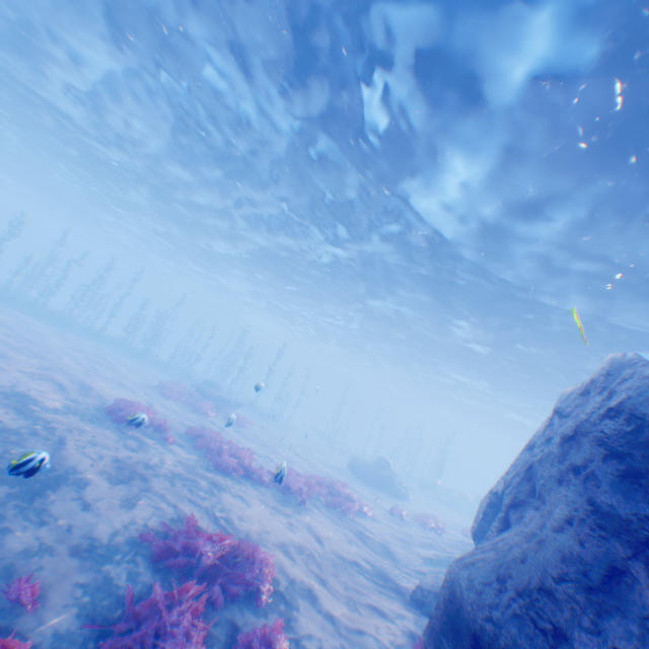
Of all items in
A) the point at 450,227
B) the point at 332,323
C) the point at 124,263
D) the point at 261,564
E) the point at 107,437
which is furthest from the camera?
the point at 124,263

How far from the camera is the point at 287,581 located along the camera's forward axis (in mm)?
6797

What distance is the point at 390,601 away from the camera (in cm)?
766

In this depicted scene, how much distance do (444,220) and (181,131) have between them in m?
13.8

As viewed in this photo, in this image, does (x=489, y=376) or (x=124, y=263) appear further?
(x=124, y=263)

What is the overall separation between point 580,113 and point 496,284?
9201 mm

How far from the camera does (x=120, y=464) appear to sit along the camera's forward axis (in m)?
8.38

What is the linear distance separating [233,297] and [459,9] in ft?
153

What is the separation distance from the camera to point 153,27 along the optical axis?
1150cm

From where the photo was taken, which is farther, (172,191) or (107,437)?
(172,191)

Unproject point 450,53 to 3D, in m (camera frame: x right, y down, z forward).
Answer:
(3.20, -6.87, 8.22)

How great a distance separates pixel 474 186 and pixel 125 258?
68.0 metres

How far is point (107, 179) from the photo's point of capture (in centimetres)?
2764

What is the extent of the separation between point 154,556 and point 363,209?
48.2 feet

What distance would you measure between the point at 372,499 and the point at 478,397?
1002 inches

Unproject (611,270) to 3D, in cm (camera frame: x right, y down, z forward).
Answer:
(1089, -205, 1229)

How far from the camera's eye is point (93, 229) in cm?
5075

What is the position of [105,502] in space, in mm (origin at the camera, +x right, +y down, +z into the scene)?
(-4596, 3743, 6824)

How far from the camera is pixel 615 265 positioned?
39.4ft

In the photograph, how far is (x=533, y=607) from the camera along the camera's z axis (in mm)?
4559

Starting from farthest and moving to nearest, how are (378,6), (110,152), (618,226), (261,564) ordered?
(110,152) > (618,226) > (378,6) > (261,564)

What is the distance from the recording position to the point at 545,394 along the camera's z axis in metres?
28.1

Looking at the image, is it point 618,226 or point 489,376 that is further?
point 489,376
